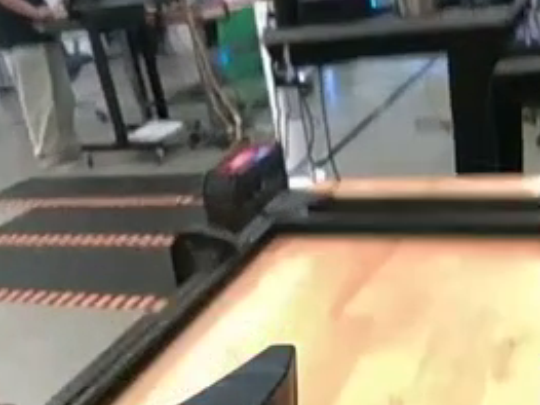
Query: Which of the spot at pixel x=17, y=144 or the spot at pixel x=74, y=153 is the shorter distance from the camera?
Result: spot at pixel x=74, y=153
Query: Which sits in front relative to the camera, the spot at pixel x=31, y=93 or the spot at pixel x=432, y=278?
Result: spot at pixel x=432, y=278
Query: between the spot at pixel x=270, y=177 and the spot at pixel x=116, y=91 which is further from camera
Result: spot at pixel x=116, y=91
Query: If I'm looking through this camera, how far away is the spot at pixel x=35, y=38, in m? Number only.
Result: 4.22
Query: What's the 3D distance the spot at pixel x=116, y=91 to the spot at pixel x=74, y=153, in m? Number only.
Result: 0.49
